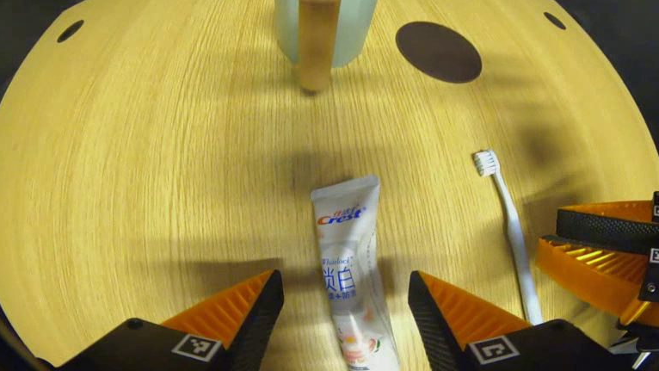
How far back from the lens is the desktop located at 136,132?
[1] 461 mm
[2] 1009 mm
[3] 211 mm
-> [3] 211 mm
Which object, the spot at 354,40 or the spot at 146,258, has more distance to the camera?
[1] the spot at 354,40
[2] the spot at 146,258
-> [1] the spot at 354,40
By how much does the camera's distance to the spot at 532,20 exceed its distance to the spot at 458,357?
[1] 242 mm
[2] 130 mm
-> [1] 242 mm
What distance separates the spot at 221,29 from the camera?
[1] 395 mm
[2] 249 mm
-> [2] 249 mm
How far is the spot at 434,242 from where the picture was taken?
[1] 200 mm
[2] 108 mm
[3] 59 mm
[4] 369 mm
-> [1] 200 mm
distance from camera to the spot at 495,255?
[1] 199 mm
[2] 346 mm
-> [1] 199 mm
How far do you reckon the spot at 146,258 is from the desktop located at 136,132?
[1] 43 mm
[2] 75 mm
[3] 132 mm
[4] 25 mm
-> [3] 132 mm
Please estimate how far the spot at 354,40 lies from the spot at 434,242.
[1] 106 mm
[2] 204 mm
-> [2] 204 mm
